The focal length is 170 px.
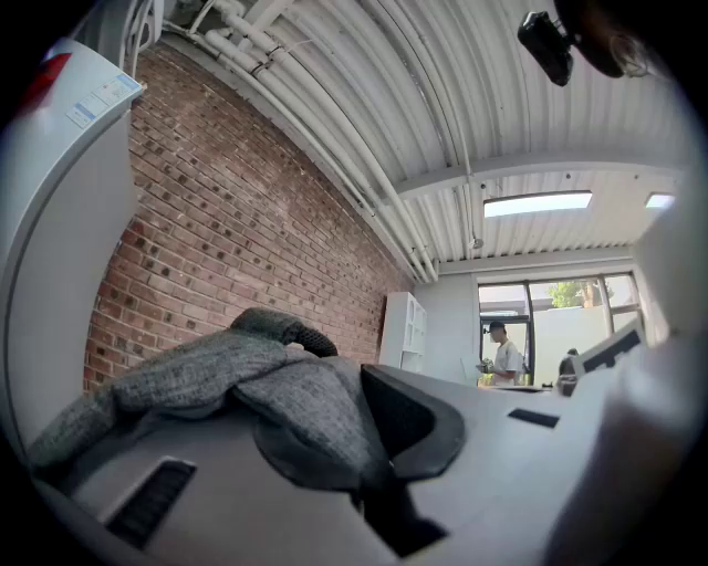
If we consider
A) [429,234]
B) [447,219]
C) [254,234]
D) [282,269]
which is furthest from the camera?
[429,234]

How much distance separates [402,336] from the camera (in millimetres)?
1681

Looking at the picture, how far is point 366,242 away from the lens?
5.845ft

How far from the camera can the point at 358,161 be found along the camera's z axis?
1.340 m

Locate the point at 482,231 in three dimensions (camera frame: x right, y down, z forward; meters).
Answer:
(1.829, -0.733, 1.950)

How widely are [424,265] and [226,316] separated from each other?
2.673 m

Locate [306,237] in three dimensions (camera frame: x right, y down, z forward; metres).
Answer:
(-0.324, -0.328, 1.132)

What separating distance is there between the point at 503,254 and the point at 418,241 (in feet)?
5.918

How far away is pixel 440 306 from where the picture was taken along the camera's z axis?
105.02 inches

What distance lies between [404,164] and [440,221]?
0.985 meters

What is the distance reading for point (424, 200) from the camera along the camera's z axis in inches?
69.99

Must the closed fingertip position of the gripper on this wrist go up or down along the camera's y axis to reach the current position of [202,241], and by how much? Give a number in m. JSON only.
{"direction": "up", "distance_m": 0.250}

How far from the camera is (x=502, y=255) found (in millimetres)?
2268

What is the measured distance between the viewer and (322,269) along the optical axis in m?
1.237

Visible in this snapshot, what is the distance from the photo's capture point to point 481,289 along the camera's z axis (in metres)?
2.688

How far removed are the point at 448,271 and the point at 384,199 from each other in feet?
6.275

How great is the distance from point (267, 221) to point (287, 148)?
64.2 centimetres

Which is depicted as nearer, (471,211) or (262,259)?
(262,259)

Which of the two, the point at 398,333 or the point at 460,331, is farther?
the point at 460,331

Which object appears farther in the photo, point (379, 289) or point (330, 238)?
point (379, 289)

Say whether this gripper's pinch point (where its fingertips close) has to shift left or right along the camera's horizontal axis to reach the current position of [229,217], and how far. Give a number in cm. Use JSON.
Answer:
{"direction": "left", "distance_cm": 64.4}

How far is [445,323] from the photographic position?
251.9 cm

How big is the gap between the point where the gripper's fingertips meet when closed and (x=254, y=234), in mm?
965

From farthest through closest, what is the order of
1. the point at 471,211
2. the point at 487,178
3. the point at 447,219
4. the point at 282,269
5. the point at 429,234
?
the point at 429,234, the point at 447,219, the point at 471,211, the point at 487,178, the point at 282,269

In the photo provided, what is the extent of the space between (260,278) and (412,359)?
2136 millimetres

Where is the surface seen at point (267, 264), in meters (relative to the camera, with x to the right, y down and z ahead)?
(-0.488, -0.107, 0.888)

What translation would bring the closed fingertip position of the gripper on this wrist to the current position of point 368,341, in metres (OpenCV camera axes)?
(0.160, 0.554, 1.587)
